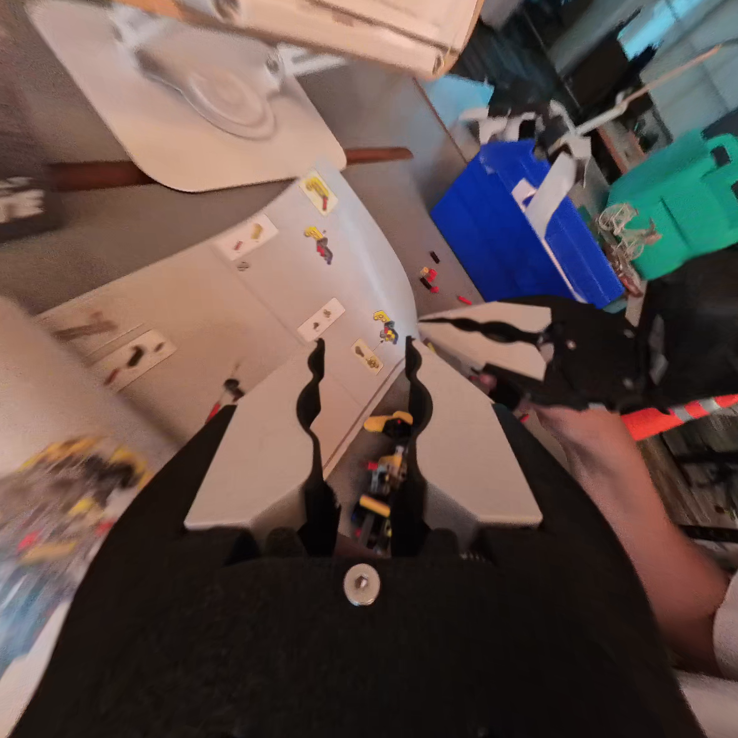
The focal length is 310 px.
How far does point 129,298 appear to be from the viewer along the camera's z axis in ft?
0.65

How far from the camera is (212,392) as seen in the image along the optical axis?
20.8 centimetres

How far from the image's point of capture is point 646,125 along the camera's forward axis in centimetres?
336.4

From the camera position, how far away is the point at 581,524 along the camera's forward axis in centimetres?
6.2

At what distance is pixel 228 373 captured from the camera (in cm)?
21.7

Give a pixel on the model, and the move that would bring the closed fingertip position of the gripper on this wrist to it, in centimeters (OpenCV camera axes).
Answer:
[383, 459], offset (1.2, 9.0, 10.5)

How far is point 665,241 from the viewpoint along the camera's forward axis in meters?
0.98

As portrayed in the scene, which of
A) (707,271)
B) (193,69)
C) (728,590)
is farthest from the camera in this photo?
(728,590)

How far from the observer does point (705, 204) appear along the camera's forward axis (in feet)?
2.93

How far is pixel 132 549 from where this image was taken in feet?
0.19

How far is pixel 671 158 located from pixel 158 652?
1.54 m

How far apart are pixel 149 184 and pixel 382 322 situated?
0.22m

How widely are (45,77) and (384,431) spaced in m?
0.35

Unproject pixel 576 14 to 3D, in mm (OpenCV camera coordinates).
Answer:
(2923, -4989, 4356)

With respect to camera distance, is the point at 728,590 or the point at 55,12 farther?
the point at 728,590

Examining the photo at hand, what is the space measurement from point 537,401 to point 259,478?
0.692ft

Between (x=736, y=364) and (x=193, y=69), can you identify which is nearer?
(x=736, y=364)

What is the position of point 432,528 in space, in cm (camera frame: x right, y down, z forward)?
(1.5, 3.8, 7.5)
